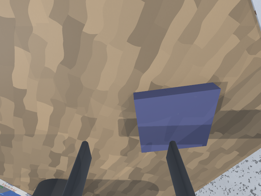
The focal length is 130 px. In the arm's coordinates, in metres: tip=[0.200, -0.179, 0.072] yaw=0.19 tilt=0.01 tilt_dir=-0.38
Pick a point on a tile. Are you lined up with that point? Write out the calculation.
Tile: at (176, 116)
Where the gripper would land: (128, 128)
Offset right in the picture ≈ 0.033 m
Offset up in the picture ≈ 0.020 m
Picture right, in the arm's axes = (cos(yaw), sin(yaw)) = (cos(0.19), sin(0.19)) = (0.982, 0.189)
Picture up, in the arm's axes = (-sin(yaw), cos(yaw)) = (-0.189, 0.982)
Move = offset right × picture right + offset up × picture up = 0.033 × (0.982, 0.189) + 0.020 × (-0.189, 0.982) = (0.029, 0.026) m
New position = tip + move = (0.200, -0.179) + (0.029, 0.026) = (0.229, -0.153) m
Length of the move = √(0.029² + 0.026²) = 0.039 m
Lined up (within 0.02 m)? 0.039 ≥ 0.02, so no
